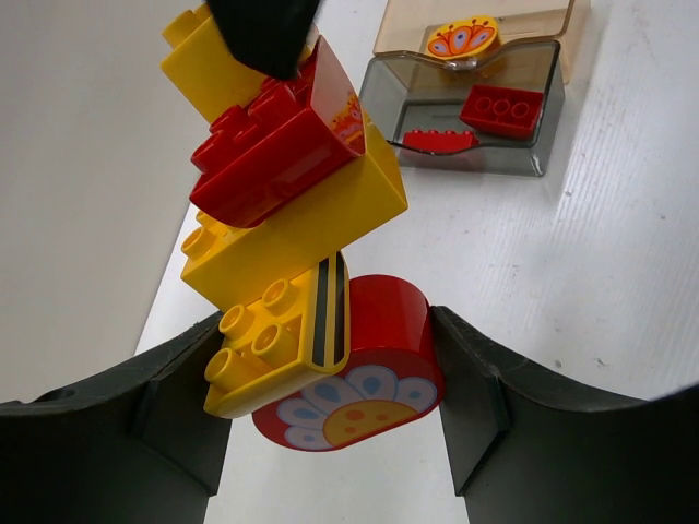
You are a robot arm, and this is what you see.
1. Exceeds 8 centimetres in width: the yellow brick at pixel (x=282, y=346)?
No
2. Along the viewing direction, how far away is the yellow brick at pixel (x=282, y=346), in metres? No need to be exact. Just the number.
0.09
